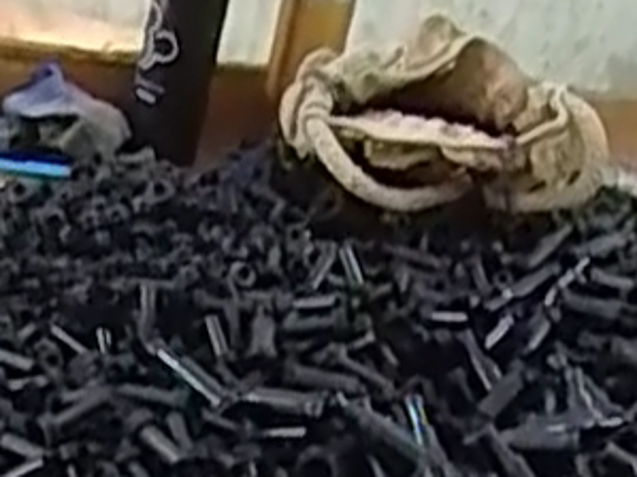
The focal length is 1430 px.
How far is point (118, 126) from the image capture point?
1.16 meters

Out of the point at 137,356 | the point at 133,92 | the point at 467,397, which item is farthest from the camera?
the point at 133,92

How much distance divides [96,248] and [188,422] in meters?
0.19

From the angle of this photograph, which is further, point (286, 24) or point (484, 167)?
point (286, 24)

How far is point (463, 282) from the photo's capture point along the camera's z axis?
38.98 inches

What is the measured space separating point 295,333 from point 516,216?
288mm

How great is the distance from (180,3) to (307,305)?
0.39m

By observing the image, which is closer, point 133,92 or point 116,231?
point 116,231

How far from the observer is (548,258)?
3.288ft

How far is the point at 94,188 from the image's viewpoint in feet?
3.11

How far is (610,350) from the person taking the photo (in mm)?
916

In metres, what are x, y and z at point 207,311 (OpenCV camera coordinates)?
(-0.067, 0.045, 0.862)

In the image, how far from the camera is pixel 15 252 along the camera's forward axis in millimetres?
883

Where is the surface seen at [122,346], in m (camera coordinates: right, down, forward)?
(-0.112, 0.062, 0.813)

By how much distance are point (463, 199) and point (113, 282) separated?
334 mm

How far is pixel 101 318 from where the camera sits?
2.738 ft

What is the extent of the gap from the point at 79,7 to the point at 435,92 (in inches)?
71.81

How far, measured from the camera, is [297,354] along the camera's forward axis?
0.85 meters

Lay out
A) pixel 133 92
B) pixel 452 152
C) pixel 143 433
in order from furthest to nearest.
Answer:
pixel 133 92, pixel 452 152, pixel 143 433

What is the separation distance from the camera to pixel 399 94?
1.12 m

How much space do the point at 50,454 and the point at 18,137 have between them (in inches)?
19.70

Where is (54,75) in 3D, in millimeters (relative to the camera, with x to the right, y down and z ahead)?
(-220, -136, 1175)
